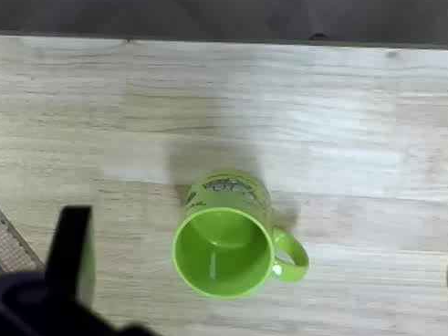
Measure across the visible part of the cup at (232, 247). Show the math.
True span ≈ 10.5 cm
Edges: (193, 185), (258, 287)
Apparent span = √((258 - 193)² + (287 - 185)²) = 121 px
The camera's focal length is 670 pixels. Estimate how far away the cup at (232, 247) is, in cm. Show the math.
Distance = focal length · true span / apparent span = 670 · 10.5 / 121 = 58.1 cm
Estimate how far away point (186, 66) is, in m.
0.610
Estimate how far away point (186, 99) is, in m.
0.620
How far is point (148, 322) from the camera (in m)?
0.702
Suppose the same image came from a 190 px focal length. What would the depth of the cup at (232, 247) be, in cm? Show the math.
Distance = focal length · true span / apparent span = 190 · 10.5 / 121 = 16.5 cm
